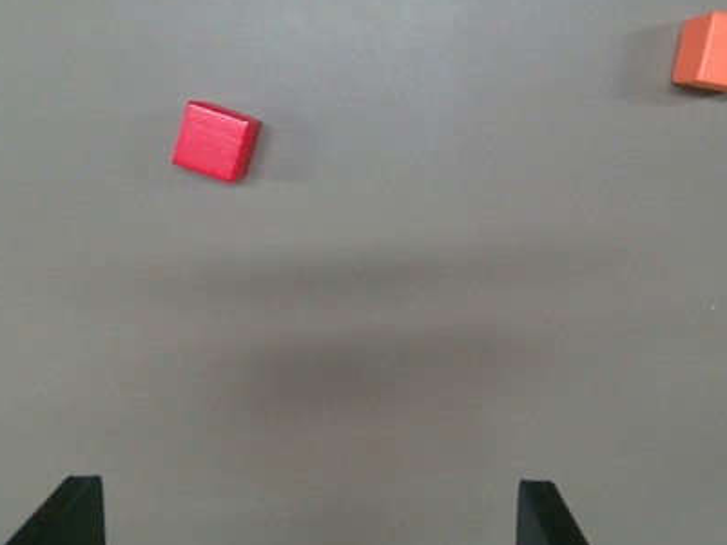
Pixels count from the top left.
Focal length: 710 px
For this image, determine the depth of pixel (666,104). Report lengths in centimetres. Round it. 54 centimetres
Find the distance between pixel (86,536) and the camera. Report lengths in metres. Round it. 0.15 metres
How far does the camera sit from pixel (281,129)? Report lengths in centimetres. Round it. 55 centimetres
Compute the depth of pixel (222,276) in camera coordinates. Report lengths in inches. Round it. 23 inches
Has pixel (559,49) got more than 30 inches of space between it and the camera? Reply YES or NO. NO
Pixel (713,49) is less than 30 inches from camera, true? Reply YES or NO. YES
